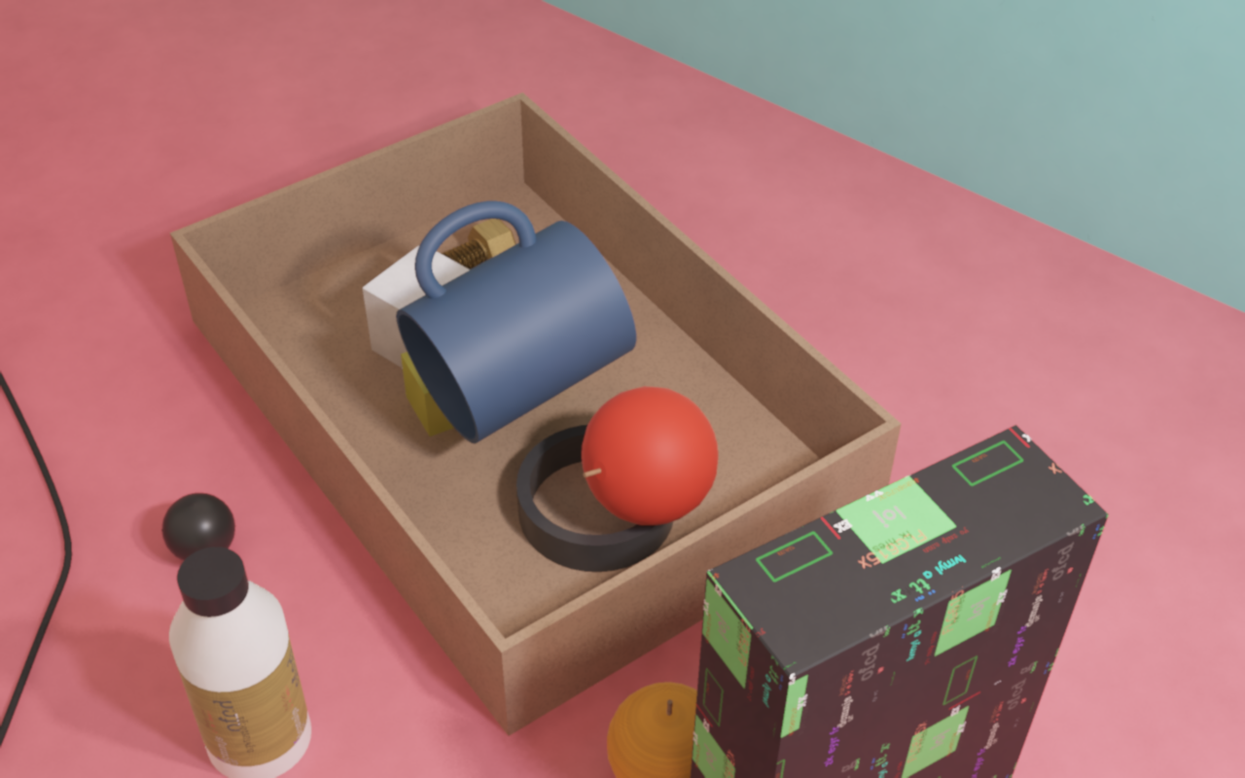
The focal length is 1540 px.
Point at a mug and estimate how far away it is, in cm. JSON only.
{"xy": [513, 321], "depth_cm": 83.9}
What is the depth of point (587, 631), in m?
0.779
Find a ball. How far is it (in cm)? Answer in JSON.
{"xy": [197, 524], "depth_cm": 84.4}
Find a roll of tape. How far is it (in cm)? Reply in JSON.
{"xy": [566, 541], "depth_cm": 85.0}
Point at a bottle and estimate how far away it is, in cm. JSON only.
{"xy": [238, 668], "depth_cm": 70.8}
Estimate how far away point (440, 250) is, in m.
1.055
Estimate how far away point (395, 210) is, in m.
1.049
